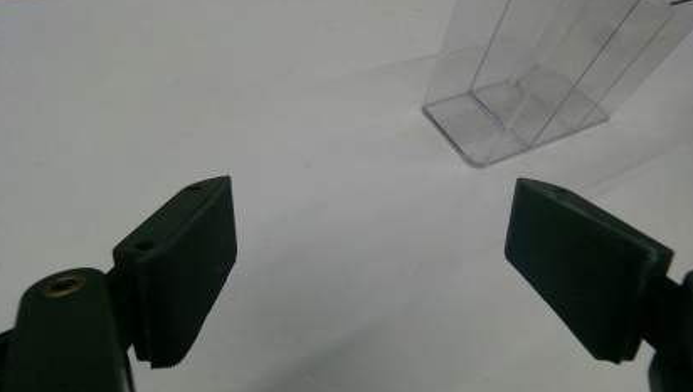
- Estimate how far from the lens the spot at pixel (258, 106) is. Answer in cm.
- About 22.0 cm.
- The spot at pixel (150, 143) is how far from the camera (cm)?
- The camera is 19.4 cm from the spot at pixel (150, 143).
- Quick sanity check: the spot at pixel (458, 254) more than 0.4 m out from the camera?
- Nope.
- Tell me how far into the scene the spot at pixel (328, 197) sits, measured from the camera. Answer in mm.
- I'd estimate 186 mm.
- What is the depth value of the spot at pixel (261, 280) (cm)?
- The camera is 15.7 cm from the spot at pixel (261, 280).
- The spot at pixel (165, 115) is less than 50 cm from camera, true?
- Yep.
